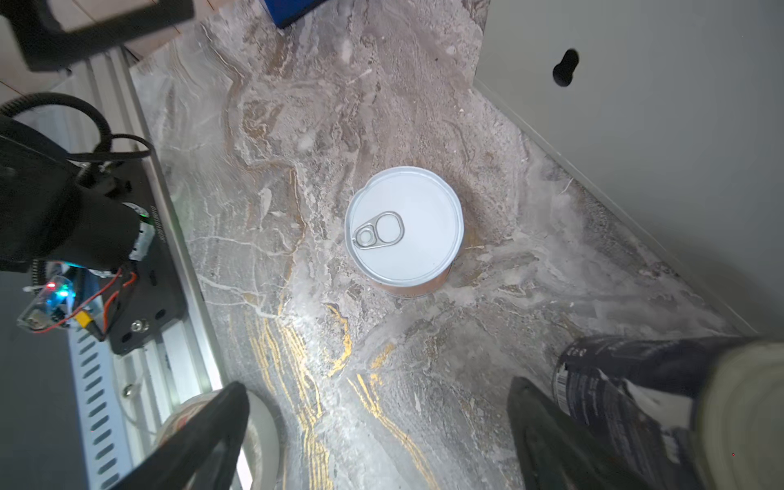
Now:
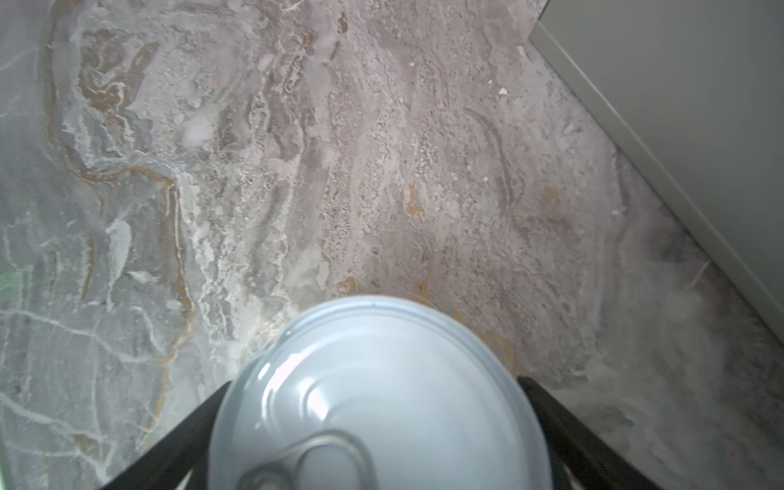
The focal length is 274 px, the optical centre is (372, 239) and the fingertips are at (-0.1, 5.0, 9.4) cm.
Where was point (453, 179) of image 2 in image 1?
[438, 152]
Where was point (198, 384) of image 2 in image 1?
[309, 262]
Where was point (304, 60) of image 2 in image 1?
[359, 105]
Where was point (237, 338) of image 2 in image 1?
[329, 238]
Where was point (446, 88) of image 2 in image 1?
[432, 111]
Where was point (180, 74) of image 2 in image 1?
[295, 117]
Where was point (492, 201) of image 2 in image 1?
[459, 161]
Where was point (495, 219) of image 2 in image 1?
[461, 169]
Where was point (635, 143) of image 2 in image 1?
[526, 126]
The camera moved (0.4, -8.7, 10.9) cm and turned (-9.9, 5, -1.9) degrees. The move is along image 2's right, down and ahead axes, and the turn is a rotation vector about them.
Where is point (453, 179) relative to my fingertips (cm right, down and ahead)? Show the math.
Same point in image 1: (438, 152)
Lens distortion: small, but non-square pixels can throw off triangulation
Estimated depth ≈ 12.8 cm
Right of the camera ≈ 3.8 cm
Down from the camera ≈ -2.6 cm
Offset = (right, down, depth) - fingertips = (3.8, -2.6, 12.8) - (-0.1, 5.0, 9.4) = (3.9, -7.6, 3.4) cm
Between the fingers? no
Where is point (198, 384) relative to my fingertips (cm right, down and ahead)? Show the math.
Same point in image 1: (309, 262)
Lens distortion: small
With the camera's turn undone = (309, 262) rotated by (9.9, -5, 1.9) degrees = (283, 212)
Disparity in y = 212 - 384 = -172 px
Pixels from centre = 212 - 239 = -27 px
Depth = (focal length × move down - pixels from centre × move ahead) / disparity = (274 × (-8.7) - (-27) × 10.9) / (-172) = (-2383.8 - (-294.3)) / (-172) = -2089.5 / (-172) = 12.1 cm
Right of the camera ≈ -7.6 cm
Down from the camera ≈ 6.0 cm
Offset = (right, down, depth) - fingertips = (-7.6, 6.0, 12.1) - (-0.1, 5.0, 9.4) = (-7.5, 1.0, 2.7) cm
Between the fingers? no
